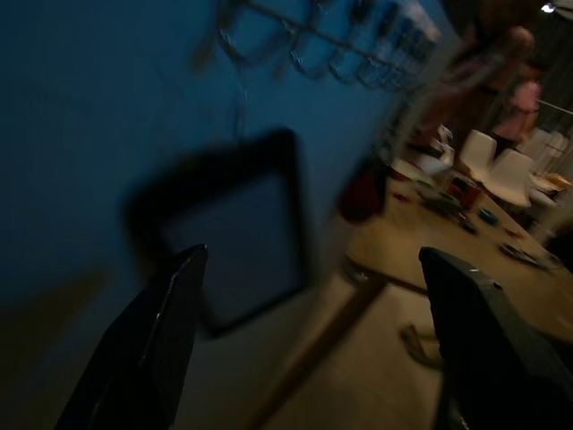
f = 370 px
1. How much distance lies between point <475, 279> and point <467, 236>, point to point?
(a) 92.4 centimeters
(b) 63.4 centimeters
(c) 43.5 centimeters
(a)
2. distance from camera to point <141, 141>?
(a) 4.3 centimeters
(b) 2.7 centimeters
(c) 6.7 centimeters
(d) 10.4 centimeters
(d)
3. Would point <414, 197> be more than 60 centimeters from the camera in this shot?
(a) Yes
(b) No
(a)
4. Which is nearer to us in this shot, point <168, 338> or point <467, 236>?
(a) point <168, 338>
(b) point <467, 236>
(a)
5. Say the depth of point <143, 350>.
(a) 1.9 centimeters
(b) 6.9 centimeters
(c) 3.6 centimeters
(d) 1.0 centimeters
(b)
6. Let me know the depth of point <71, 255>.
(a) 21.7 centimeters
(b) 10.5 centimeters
(b)
